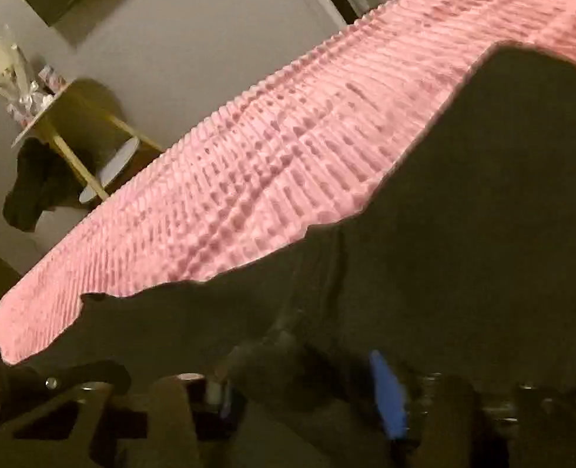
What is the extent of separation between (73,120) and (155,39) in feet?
1.791

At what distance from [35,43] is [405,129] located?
6.641ft

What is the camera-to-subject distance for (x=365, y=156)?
1.050 ft

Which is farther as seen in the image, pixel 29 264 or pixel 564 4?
pixel 29 264

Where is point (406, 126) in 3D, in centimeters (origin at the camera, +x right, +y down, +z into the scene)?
(8.8, -8.2, 31.5)

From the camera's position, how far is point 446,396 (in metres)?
0.081

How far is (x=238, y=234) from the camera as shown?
361 mm

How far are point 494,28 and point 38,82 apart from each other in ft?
5.881

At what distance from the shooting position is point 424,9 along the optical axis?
1.395 ft

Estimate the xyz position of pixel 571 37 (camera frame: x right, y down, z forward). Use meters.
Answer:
(0.214, -0.154, 0.260)

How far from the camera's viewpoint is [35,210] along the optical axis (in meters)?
1.819

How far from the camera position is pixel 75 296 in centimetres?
51.4

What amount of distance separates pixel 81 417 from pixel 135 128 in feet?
6.904

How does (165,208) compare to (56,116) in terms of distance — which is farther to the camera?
(56,116)

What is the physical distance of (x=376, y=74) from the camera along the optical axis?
0.379m

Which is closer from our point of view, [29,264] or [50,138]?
[50,138]

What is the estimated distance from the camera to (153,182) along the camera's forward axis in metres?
0.579

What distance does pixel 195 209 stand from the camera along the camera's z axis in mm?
439

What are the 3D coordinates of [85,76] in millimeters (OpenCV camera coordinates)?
(-949, -742, 1803)

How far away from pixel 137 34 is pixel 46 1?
460mm

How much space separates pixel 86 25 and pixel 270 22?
0.827m

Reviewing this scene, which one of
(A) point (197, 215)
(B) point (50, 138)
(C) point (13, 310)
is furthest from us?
(B) point (50, 138)

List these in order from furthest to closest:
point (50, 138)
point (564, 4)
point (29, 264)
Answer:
point (29, 264), point (50, 138), point (564, 4)
